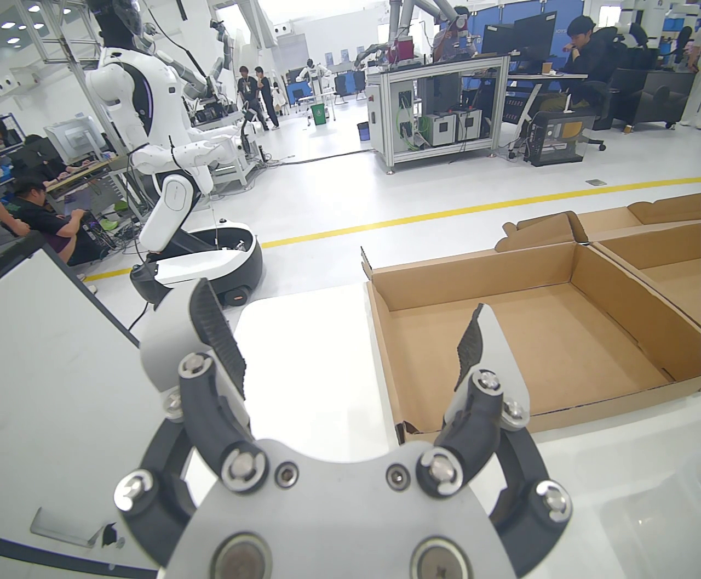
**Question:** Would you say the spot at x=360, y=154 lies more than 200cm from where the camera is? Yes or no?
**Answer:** yes

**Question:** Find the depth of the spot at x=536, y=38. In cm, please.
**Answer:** 200.4cm

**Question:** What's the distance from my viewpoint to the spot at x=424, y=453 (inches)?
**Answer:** 2.4in

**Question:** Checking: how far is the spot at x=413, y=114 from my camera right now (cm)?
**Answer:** 260.6cm

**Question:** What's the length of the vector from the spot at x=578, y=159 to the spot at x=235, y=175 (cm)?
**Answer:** 378.1cm

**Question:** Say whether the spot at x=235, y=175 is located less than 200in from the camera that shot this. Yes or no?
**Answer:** yes

